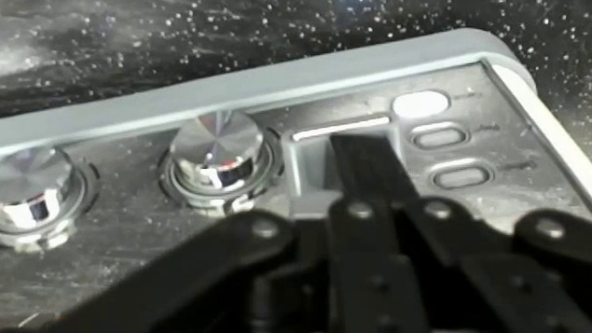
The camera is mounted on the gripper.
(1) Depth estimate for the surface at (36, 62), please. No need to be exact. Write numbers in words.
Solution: nine inches
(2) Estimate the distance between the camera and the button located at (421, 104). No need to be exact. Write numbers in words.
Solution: nine inches
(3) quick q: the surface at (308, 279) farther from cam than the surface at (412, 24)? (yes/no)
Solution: no
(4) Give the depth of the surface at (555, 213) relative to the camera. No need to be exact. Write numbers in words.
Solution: five inches
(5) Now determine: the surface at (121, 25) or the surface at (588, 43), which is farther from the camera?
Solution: the surface at (588, 43)
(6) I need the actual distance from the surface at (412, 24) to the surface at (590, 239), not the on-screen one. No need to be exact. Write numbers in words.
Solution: six inches
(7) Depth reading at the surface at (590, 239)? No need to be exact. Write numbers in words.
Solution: five inches
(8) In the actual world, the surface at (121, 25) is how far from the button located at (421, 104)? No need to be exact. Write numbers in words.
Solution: four inches
